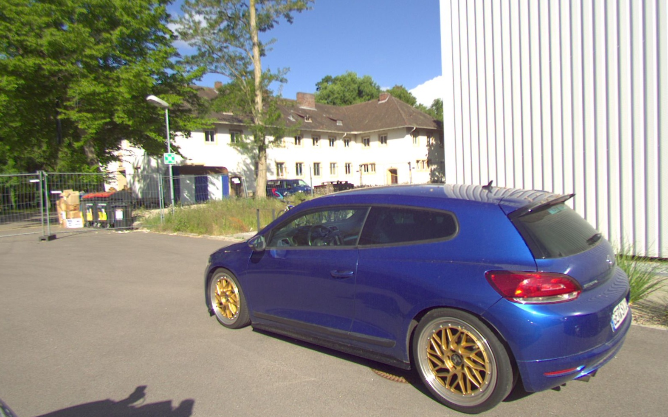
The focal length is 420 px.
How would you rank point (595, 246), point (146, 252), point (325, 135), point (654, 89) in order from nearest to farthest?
point (595, 246)
point (654, 89)
point (146, 252)
point (325, 135)

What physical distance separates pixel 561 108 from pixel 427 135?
47.6 meters

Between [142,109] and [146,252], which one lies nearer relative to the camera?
[146,252]

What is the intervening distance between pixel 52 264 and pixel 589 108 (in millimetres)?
9544

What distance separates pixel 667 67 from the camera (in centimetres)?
554

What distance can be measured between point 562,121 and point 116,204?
48.6 ft

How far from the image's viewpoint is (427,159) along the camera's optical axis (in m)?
52.5

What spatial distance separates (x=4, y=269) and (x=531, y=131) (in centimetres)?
935

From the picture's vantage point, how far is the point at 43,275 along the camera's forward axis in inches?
274

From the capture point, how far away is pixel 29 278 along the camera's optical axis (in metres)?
6.84

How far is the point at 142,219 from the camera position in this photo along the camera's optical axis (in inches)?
664

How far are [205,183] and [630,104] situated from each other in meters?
25.2

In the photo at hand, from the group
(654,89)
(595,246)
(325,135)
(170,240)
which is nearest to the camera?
(595,246)

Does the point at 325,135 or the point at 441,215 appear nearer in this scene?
the point at 441,215

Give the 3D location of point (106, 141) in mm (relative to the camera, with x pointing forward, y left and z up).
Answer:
(20634, 11060, 3172)

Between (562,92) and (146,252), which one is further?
(146,252)

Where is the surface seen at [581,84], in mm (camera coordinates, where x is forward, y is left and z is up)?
(6154, -3628, 1764)

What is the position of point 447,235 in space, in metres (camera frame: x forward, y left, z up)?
(2.75, -0.74, -0.17)

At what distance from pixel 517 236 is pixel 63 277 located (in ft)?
22.8

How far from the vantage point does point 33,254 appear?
366 inches

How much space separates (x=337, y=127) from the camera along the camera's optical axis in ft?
173

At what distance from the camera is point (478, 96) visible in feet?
24.1

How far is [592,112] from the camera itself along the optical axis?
608cm
